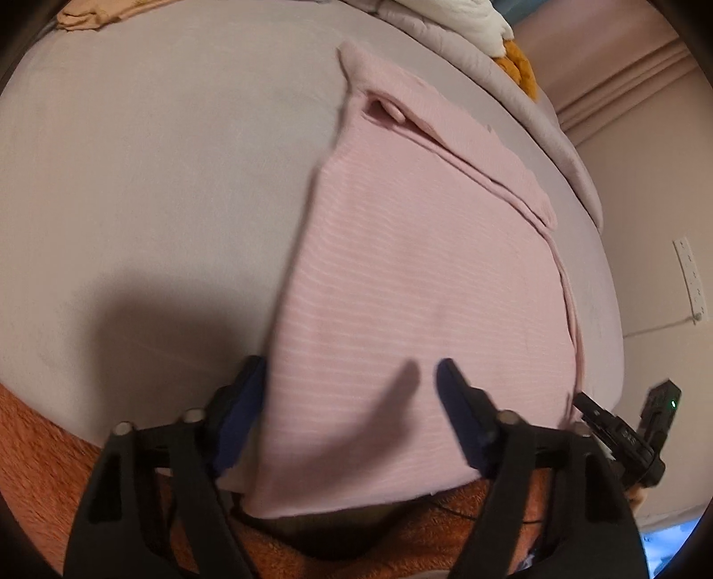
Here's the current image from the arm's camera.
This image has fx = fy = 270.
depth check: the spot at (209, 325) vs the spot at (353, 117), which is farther spot at (353, 117)
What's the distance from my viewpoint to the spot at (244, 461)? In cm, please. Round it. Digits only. 9
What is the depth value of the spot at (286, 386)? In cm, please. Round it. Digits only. 10
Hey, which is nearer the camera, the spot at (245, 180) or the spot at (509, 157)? spot at (245, 180)
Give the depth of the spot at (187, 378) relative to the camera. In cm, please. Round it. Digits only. 9
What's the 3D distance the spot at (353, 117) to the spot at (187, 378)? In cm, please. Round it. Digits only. 20
